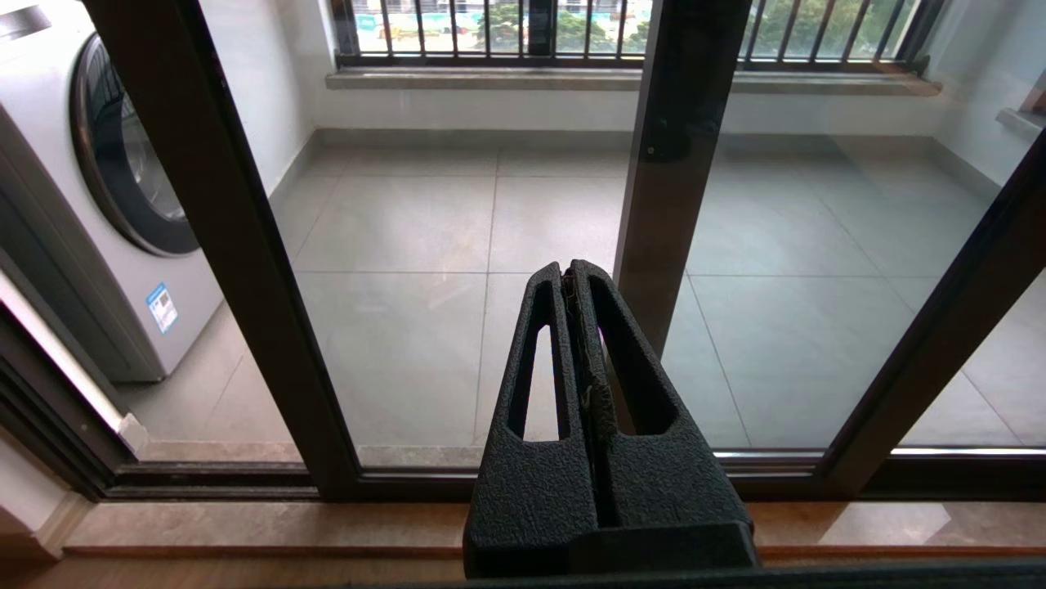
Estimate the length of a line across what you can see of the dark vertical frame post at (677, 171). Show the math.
True span ≈ 8.0 cm
Opposite edges: (630, 161), (707, 178)
Apparent span = √((707 − 630)² + (178 − 161)²) = 79 px
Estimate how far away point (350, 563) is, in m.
0.890
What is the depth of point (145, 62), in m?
0.458
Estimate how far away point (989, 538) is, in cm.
87.3
